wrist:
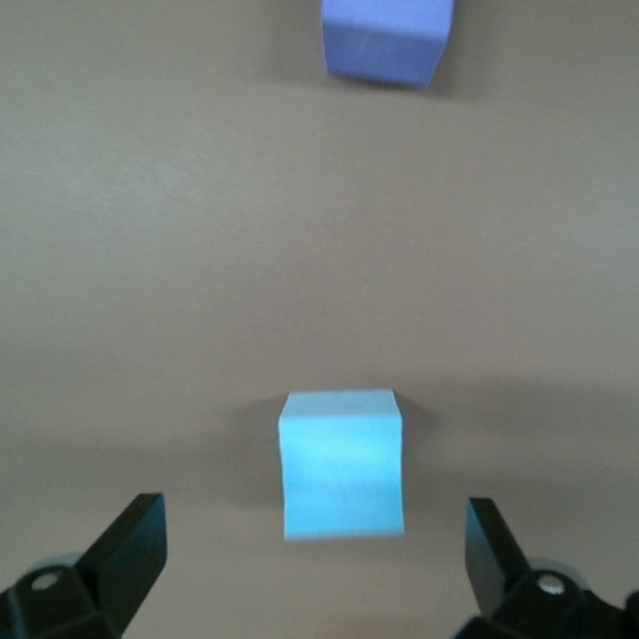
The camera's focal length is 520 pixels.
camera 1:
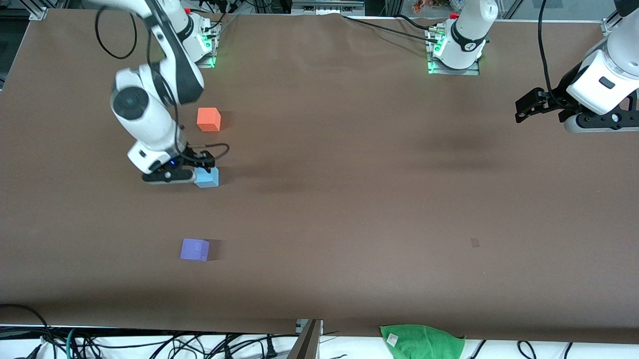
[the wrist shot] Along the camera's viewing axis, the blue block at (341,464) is two hundred fifty-two millimetres out.
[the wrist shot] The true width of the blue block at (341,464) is fifty-nine millimetres.
